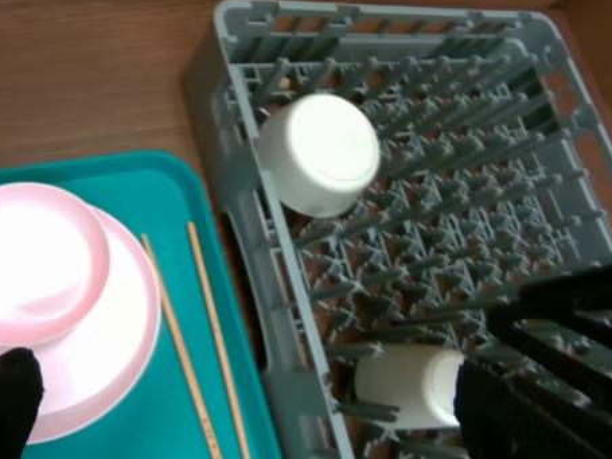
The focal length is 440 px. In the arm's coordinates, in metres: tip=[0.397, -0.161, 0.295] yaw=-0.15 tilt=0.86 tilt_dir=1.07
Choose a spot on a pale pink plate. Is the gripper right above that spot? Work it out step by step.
Pale pink plate: pixel (94, 360)
Where the gripper would land: (110, 367)
Gap right in the picture ≈ -0.013 m
Gap up in the picture ≈ 0.005 m
Picture right, in the arm's axes = (cos(yaw), sin(yaw)) = (cos(-0.15), sin(-0.15)) = (0.989, -0.149)
Picture up, in the arm's axes = (-sin(yaw), cos(yaw)) = (0.149, 0.989)
Move = gap right × picture right + gap up × picture up = -0.013 × (0.989, -0.149) + 0.005 × (0.149, 0.989) = (-0.012, 0.007) m
Goal = tip + move = (0.397, -0.161) + (-0.012, 0.007) = (0.385, -0.154) m
Distance to move = √((-0.012)² + 0.007²) = 0.014 m
Lined up (within 0.02 m)? 0.014 < 0.02, so yes
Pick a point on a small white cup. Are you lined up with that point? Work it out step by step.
Small white cup: pixel (319, 148)
Where the gripper would land: (110, 367)
Gap right in the picture ≈ 0.144 m
Gap up in the picture ≈ 0.182 m
Picture right, in the arm's axes = (cos(yaw), sin(yaw)) = (cos(-0.15), sin(-0.15)) = (0.989, -0.149)
Picture up, in the arm's axes = (-sin(yaw), cos(yaw)) = (0.149, 0.989)
Move = gap right × picture right + gap up × picture up = 0.144 × (0.989, -0.149) + 0.182 × (0.149, 0.989) = (0.170, 0.159) m
Goal = tip + move = (0.397, -0.161) + (0.170, 0.159) = (0.567, -0.002) m
Distance to move = √(0.170² + 0.159²) = 0.233 m
Lined up (within 0.02 m)? 0.233 ≥ 0.02, so no
